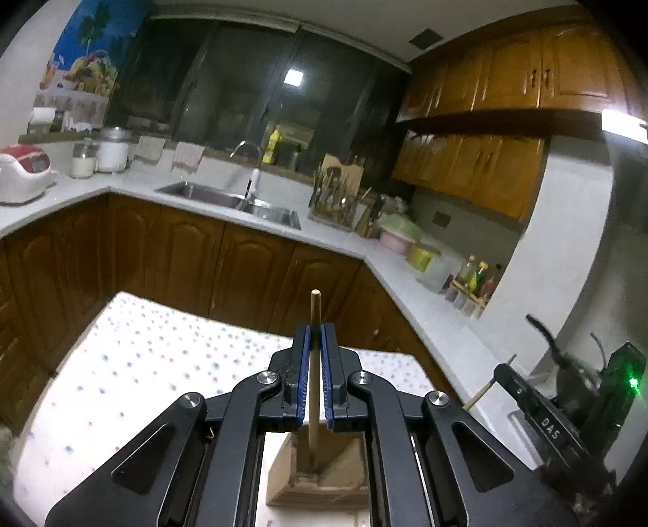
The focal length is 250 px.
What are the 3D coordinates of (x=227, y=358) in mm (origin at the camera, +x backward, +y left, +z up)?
(-432, 161, -175)

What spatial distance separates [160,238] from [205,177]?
61.0 centimetres

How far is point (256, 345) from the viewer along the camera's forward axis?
496 mm

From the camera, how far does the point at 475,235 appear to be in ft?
3.893

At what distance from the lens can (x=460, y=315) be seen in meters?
0.925

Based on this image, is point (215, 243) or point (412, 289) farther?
point (215, 243)

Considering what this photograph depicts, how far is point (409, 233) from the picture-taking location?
5.157ft

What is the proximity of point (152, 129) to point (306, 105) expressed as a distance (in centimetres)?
121.0

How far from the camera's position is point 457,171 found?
104.7cm

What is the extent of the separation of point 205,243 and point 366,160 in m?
1.308

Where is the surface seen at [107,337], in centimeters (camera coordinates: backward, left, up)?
(-33.1, 37.8, -13.1)

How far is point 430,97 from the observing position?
115.7 cm

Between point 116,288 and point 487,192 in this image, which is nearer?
point 487,192

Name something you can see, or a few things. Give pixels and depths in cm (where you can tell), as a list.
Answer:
- dotted white tablecloth [142, 357]: 34.4 cm
- brown cardboard box [324, 474]

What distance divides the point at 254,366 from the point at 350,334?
0.809 meters

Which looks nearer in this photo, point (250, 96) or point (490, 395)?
point (490, 395)

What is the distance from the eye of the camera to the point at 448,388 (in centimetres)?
52.9

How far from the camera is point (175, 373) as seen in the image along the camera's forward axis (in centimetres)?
35.2
